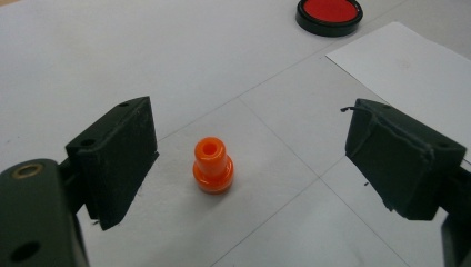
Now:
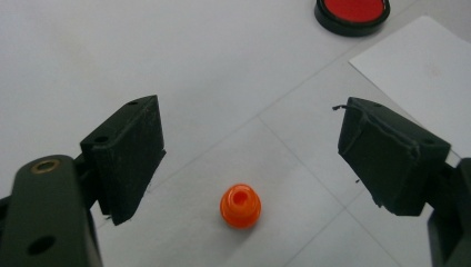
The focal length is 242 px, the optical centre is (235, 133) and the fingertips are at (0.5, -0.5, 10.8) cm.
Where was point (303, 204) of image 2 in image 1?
[278, 173]
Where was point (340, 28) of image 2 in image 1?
[318, 28]
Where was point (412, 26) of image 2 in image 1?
[384, 29]
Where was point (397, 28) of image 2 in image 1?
[370, 30]
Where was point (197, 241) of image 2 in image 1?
[168, 205]
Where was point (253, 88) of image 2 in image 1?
[235, 75]
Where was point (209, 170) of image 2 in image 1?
[187, 142]
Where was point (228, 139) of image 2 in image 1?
[208, 116]
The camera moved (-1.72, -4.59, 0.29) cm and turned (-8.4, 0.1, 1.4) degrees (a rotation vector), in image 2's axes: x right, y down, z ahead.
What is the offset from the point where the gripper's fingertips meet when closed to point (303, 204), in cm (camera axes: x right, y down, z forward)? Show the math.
In image 1: (278, 173)
Lens distortion: small
With the camera's turn undone = (278, 173) rotated by (8.4, -0.1, -1.4) degrees = (278, 136)
Parallax in y = 136 - 204 = -68 px
Pixels from centre = 136 - 133 = 3 px
Depth = (focal length × move down - pixels from centre × move ahead) / parallax = (242 × (-4.59) - 3 × 0.29) / (-68) = (-1110.78 - 0.87) / (-68) = -1111.65 / (-68) = 16.3 cm
Right of the camera = (x - centre x) × depth / focal length = (303 - 235) × 16.3 / 242 = 4.6 cm
Down from the camera = (y - centre y) × depth / focal length = (204 - 133) × 16.3 / 242 = 4.8 cm
From the fingertips = (right, down, depth) - fingertips = (4.6, 4.8, 16.3) - (0.5, -0.5, 10.8) = (4.1, 5.3, 5.5) cm
If I closed now, would that point be between the fingertips? no
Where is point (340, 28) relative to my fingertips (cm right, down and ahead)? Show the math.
In image 1: (318, 28)
Lens distortion: small
With the camera's turn undone = (318, 28) rotated by (8.4, -0.1, -1.4) degrees = (321, -20)
Parallax in y = -20 - 28 = -48 px
Pixels from centre = -20 - 133 = -153 px
Depth = (focal length × move down - pixels from centre × move ahead) / parallax = (242 × (-4.59) - (-153) × 0.29) / (-48) = (-1110.78 - (-44.37)) / (-48) = -1066.41 / (-48) = 22.2 cm
Right of the camera ≈ 9.8 cm
Down from the camera ≈ -9.8 cm
From the fingertips = (right, down, depth) - fingertips = (9.8, -9.8, 22.2) - (0.5, -0.5, 10.8) = (9.3, -9.3, 11.4) cm
If I closed now, would that point be between the fingertips? no
